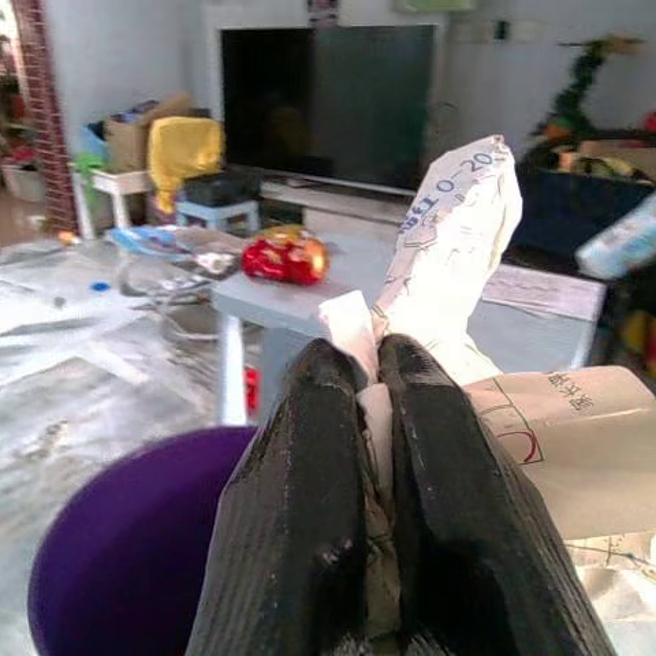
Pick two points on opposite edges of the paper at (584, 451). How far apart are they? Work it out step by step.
True size ≈ 2.4 cm
Endpoints: (552, 373), (618, 532)
Apparent size = √((618 - 552)² + (532 - 373)²) = 172 px
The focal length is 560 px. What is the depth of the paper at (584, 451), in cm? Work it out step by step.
Depth = focal length · true size / apparent size = 560 · 2.4 / 172 = 7.8 cm
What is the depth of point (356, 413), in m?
0.071
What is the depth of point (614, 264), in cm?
132.5
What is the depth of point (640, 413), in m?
0.077
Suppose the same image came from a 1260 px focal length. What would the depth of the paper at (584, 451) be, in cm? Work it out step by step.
Depth = focal length · true size / apparent size = 1260 · 2.4 / 172 = 17.6 cm
